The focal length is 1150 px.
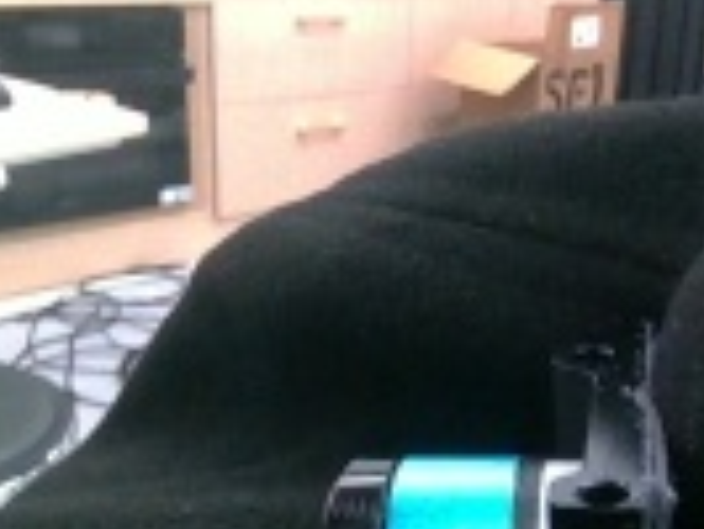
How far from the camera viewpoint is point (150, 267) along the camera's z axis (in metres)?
2.879

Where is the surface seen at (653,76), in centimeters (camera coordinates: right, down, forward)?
(35.3, -22.2, 132.8)

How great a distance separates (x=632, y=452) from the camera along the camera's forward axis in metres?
0.088

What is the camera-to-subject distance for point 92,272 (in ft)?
9.187

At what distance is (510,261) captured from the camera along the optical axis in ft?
0.451

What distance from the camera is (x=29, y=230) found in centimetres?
270.4

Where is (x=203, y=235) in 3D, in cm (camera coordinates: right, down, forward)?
(-32.9, -6.3, 294.1)

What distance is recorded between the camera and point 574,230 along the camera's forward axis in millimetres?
136

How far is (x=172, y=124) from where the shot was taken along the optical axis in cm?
283.1

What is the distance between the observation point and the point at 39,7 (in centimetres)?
260.4

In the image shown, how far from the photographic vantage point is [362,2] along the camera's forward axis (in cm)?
300.9

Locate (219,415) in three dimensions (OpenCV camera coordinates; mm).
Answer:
(-16, 20, 160)
